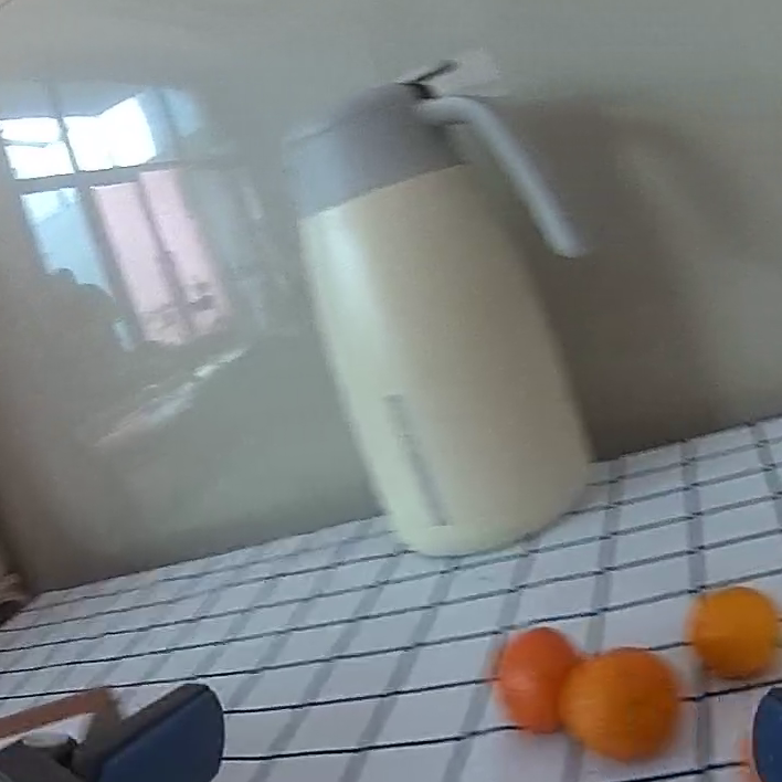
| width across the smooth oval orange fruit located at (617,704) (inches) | 1.6 |
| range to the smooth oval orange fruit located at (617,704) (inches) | 10.3 |
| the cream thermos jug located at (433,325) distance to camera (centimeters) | 44.5 |
